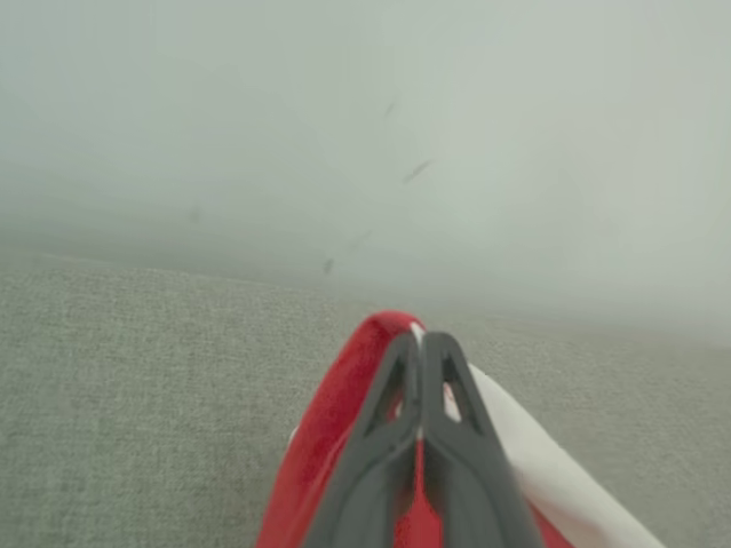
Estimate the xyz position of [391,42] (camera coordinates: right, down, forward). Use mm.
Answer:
(15, -127, 319)

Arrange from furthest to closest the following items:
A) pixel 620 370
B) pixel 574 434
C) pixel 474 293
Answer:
pixel 474 293 → pixel 620 370 → pixel 574 434

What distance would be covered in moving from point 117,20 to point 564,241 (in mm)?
330

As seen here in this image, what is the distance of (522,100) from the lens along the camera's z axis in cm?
35.4

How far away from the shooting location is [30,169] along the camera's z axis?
0.328 metres

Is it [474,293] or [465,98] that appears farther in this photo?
[474,293]

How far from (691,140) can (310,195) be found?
0.908ft

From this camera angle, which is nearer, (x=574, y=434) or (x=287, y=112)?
(x=574, y=434)

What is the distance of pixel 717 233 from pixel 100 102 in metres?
0.471

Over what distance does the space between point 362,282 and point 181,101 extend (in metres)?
0.175

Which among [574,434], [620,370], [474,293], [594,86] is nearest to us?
[574,434]

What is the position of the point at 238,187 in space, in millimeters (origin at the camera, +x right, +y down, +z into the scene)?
(-78, -53, 359)

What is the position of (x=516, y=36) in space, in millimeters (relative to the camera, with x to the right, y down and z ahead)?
(88, -137, 328)

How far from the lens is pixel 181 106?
1.055 ft

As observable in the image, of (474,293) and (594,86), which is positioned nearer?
(594,86)

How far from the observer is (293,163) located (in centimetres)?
35.5

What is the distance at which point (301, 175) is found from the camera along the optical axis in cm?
36.2

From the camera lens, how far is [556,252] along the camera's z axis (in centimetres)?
44.0

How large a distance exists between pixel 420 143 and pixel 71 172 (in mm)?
206

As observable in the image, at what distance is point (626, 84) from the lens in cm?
35.8

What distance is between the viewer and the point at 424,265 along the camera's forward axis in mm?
427

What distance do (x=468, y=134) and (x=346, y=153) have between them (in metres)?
0.080

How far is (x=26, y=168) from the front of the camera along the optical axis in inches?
12.91
